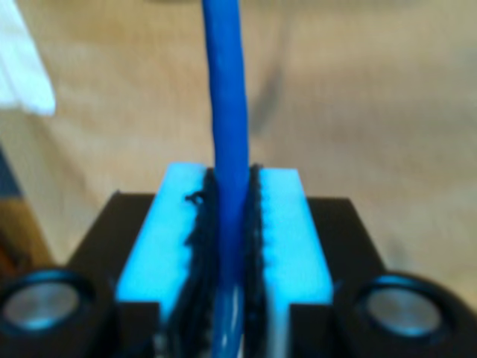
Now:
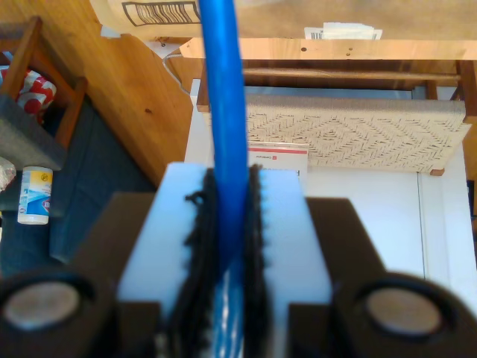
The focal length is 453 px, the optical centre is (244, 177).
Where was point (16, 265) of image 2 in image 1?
out of view
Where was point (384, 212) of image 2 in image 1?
out of view
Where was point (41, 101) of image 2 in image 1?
out of view
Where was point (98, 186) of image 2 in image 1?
out of view
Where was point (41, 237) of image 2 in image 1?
out of view
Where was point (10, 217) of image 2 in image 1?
out of view
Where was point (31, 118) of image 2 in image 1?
out of view
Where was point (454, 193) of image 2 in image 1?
out of view
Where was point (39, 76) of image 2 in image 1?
out of view
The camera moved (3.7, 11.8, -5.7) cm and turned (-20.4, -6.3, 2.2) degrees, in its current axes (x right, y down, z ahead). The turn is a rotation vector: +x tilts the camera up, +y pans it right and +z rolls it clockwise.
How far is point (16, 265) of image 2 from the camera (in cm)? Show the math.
In image 1: out of view, so can't triangulate
Depth ≈ 196.3 cm
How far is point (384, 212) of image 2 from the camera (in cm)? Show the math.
In image 1: out of view, so can't triangulate
Depth ≈ 175.7 cm
